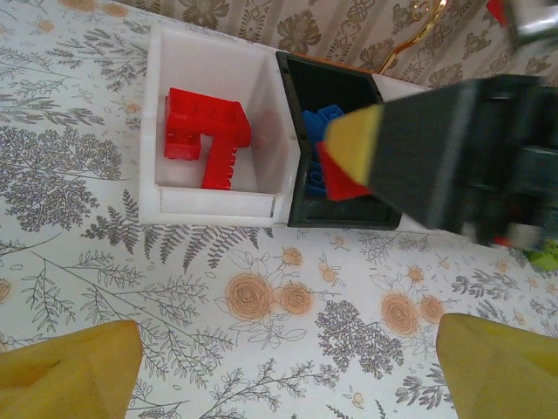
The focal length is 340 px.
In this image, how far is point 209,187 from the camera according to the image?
0.944ft

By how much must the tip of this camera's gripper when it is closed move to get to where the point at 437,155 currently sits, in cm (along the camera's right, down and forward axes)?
(5.8, -5.5, 3.6)

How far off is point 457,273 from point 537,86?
1.000 ft

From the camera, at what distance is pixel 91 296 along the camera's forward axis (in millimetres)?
238

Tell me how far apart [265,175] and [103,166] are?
0.474 ft

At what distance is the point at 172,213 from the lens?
260 millimetres

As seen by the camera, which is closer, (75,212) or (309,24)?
(75,212)

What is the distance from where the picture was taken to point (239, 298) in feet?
0.91

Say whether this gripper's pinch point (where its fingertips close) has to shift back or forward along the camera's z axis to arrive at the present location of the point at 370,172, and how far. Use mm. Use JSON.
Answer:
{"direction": "forward", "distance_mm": 52}

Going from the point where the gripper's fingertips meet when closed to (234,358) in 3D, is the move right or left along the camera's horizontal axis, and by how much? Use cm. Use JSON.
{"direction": "left", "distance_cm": 3.6}

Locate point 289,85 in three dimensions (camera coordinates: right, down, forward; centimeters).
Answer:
(0.8, -11.8, 32.4)

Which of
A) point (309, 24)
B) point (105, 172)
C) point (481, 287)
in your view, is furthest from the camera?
point (309, 24)

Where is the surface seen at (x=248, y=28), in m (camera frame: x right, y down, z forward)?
(-0.050, -0.265, 0.492)

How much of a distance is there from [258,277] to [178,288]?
2.64 inches

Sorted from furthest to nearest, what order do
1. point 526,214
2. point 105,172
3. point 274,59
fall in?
point 274,59, point 105,172, point 526,214

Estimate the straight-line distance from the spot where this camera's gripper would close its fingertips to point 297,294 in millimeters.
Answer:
206

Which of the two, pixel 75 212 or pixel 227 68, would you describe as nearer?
pixel 75 212

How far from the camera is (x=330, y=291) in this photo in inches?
12.13

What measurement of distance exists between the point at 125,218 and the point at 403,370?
0.27 meters

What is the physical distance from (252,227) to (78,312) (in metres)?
0.15

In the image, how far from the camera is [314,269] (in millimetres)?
315

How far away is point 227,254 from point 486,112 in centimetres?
22.1

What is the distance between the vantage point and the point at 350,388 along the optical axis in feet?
0.87

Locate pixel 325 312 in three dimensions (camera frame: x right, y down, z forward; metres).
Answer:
(0.038, 0.089, 0.295)

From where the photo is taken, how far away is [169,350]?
237 millimetres

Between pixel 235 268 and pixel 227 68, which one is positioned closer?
pixel 235 268

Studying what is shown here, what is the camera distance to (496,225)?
0.14 metres
